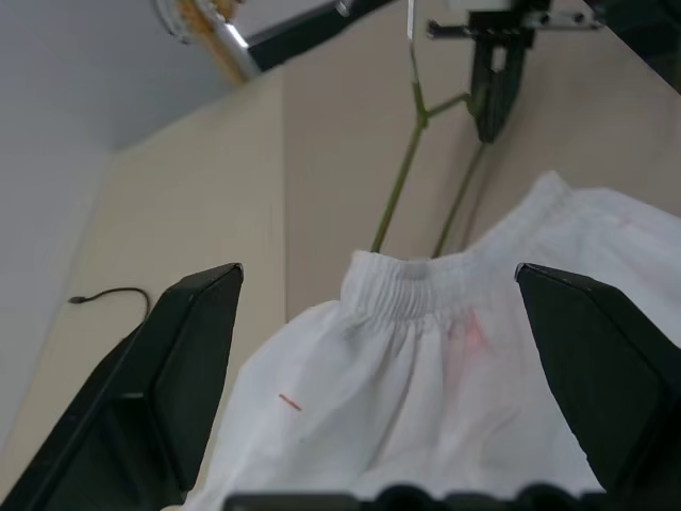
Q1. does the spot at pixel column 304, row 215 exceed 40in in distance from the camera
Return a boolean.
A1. false

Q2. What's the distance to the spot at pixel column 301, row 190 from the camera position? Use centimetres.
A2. 50.8

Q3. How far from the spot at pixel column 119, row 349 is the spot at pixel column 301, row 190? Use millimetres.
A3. 453

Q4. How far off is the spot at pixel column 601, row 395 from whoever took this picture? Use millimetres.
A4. 73

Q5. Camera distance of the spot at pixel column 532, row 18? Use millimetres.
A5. 306

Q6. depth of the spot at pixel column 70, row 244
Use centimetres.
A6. 64.3

